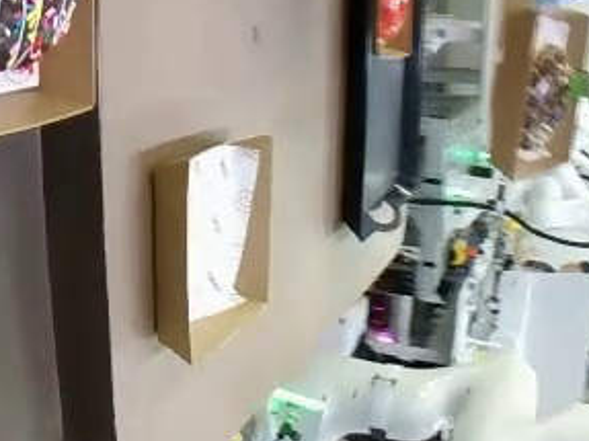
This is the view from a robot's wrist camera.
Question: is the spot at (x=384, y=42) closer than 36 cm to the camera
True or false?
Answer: False.

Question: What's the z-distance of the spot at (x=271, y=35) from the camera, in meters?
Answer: 0.620 m.

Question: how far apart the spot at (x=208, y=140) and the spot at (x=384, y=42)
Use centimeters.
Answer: Approximately 35.7 cm.

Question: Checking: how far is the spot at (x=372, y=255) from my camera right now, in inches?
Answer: Around 40.4 in.

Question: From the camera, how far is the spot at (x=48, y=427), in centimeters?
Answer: 39.7 cm.

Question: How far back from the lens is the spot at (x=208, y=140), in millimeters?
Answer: 537 mm or so.

